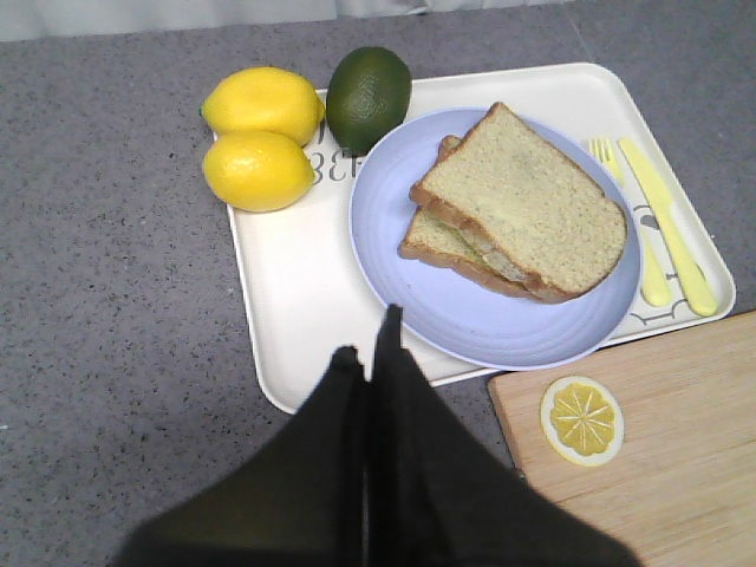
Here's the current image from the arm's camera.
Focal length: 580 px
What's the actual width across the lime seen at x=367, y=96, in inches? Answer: 3.1 inches
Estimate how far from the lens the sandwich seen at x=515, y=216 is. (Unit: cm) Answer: 40.3 centimetres
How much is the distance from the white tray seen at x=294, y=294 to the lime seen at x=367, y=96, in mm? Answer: 158 millimetres
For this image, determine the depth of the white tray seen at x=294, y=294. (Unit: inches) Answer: 16.5 inches
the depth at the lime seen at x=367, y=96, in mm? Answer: 435 millimetres
